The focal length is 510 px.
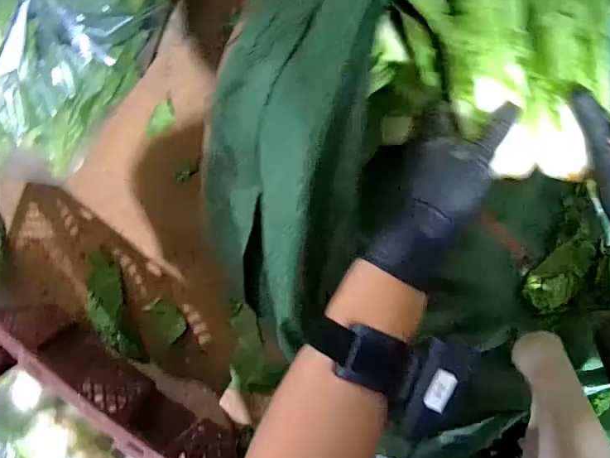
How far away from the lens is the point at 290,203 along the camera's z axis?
35.4 cm

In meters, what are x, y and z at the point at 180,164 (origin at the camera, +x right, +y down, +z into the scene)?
(-0.151, -0.076, 0.596)

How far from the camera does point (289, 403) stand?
294 mm

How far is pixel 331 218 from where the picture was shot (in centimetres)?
37.6

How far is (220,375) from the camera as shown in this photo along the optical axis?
63.6 centimetres

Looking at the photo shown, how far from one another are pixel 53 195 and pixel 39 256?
8.9 centimetres

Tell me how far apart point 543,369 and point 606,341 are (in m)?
0.05

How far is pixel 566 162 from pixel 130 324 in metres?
0.56

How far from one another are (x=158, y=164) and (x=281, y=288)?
30.4 centimetres

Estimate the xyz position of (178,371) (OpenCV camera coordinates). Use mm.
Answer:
(-175, 184, 647)

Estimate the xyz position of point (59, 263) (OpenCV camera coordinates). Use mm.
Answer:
(-354, 43, 662)

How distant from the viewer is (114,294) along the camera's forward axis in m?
0.64

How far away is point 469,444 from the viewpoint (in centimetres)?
45.2

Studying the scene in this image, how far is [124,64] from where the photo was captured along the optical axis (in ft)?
1.60

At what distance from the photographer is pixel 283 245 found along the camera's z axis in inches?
14.33

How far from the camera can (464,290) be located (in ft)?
1.71

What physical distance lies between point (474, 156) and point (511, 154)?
7.0 centimetres
